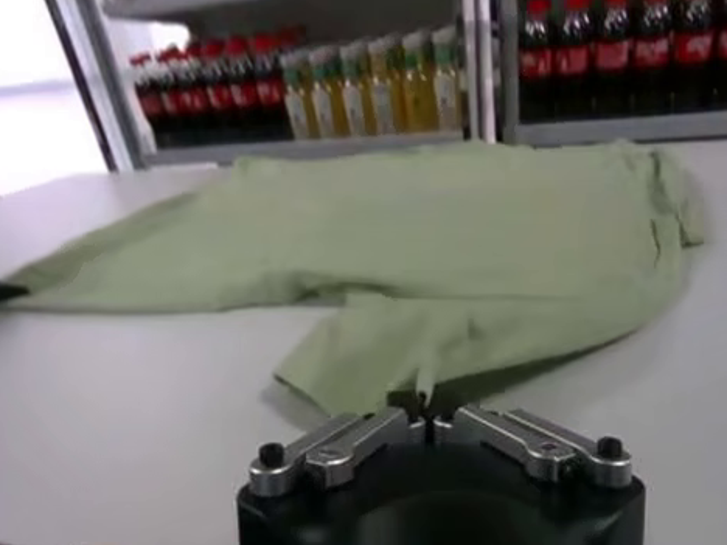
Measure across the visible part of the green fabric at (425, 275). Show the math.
Real size ~ 49.7 cm
Edge pixels: (14, 304), (684, 258)
Size in pixels = sqrt((684 - 14)**2 + (304 - 258)**2) = 672 px
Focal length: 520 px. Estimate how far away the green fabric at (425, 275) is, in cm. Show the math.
Depth = focal length * real size / size in pixels = 520 * 49.7 / 672 = 38.5 cm
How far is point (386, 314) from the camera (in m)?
0.297
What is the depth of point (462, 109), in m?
1.058
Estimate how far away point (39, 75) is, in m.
2.164
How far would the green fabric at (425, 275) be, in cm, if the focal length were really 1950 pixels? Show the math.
Depth = focal length * real size / size in pixels = 1950 * 49.7 / 672 = 144.2 cm
